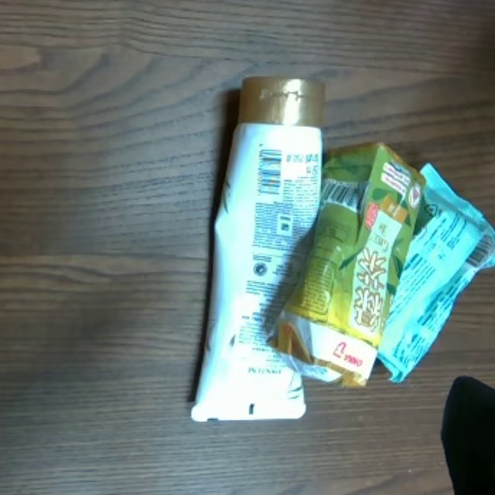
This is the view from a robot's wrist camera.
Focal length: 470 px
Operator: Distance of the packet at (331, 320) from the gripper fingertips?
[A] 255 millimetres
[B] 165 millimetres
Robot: [B] 165 millimetres
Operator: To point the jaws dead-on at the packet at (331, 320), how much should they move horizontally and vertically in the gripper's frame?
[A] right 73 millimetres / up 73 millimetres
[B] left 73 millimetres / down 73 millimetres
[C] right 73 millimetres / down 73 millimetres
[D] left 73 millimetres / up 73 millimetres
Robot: [C] right 73 millimetres / down 73 millimetres
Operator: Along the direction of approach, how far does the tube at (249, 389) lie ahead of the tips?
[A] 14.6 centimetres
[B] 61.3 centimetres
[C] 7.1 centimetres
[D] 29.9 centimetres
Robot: [A] 14.6 centimetres
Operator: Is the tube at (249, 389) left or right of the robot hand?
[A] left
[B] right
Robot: [B] right
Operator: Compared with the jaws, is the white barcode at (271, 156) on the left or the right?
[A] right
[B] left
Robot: [A] right
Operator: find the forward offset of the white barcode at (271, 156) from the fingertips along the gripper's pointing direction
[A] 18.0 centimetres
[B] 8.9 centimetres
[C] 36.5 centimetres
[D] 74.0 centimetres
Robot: [A] 18.0 centimetres
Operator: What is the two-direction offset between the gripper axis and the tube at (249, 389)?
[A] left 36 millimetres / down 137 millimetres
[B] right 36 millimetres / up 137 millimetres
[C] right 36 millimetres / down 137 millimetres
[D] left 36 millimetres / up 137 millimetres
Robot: [C] right 36 millimetres / down 137 millimetres
